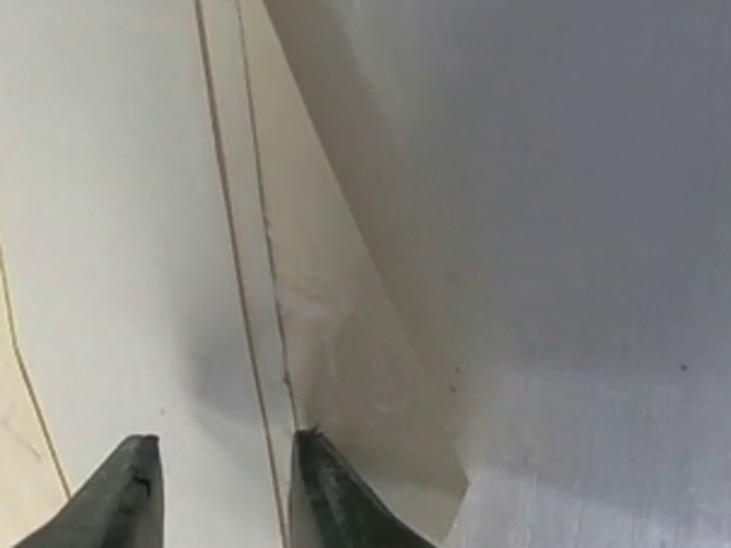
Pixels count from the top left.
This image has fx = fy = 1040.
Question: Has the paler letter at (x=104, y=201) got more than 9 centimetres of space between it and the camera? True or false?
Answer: true

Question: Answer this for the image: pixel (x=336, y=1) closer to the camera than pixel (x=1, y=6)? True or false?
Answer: true

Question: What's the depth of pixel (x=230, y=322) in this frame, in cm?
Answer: The camera is 15.5 centimetres from pixel (x=230, y=322).

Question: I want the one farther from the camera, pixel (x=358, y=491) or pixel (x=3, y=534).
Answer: Pixel (x=3, y=534) is more distant.

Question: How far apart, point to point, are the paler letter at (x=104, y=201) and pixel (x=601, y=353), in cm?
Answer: My estimate is 7.5 centimetres.

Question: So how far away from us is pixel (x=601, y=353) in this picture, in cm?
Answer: 13.2 centimetres, roughly.

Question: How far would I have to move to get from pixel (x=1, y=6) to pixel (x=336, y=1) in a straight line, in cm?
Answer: It's about 5.4 centimetres.

